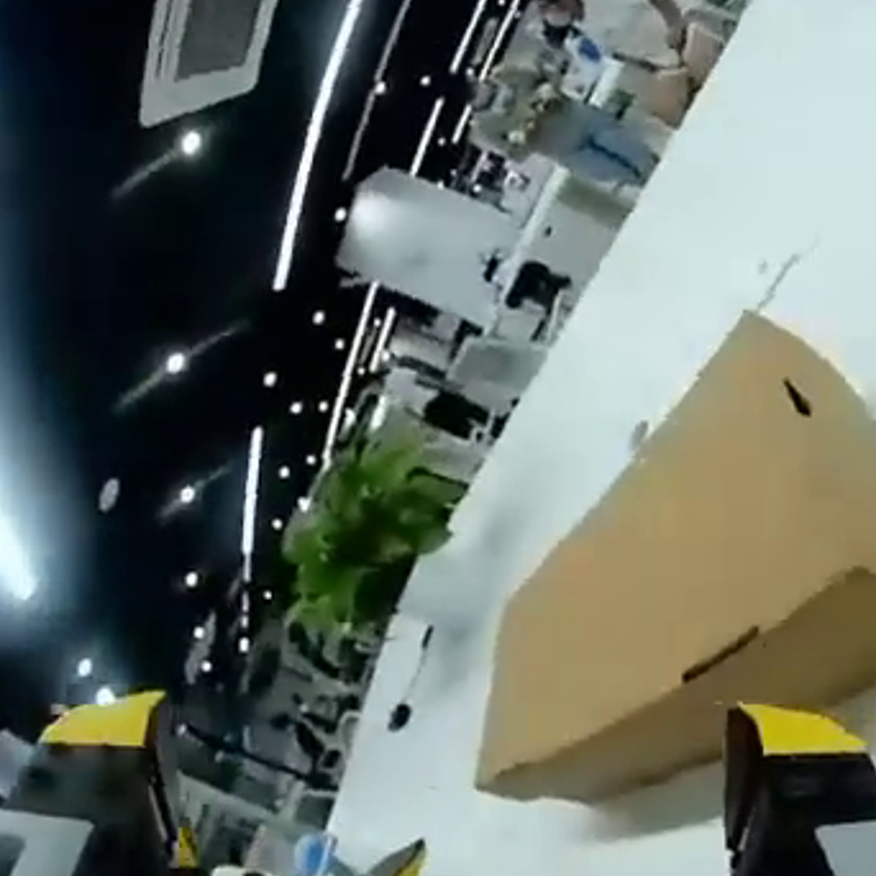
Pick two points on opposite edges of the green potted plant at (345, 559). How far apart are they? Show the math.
Actual size ~ 34.9 cm
Edge pixels: (299, 623), (422, 456)
Size in pixels = sqrt((422 - 299)**2 + (623 - 456)**2) = 207 px
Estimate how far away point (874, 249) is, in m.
0.234
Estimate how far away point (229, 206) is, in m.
3.052
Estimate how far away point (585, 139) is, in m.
2.315
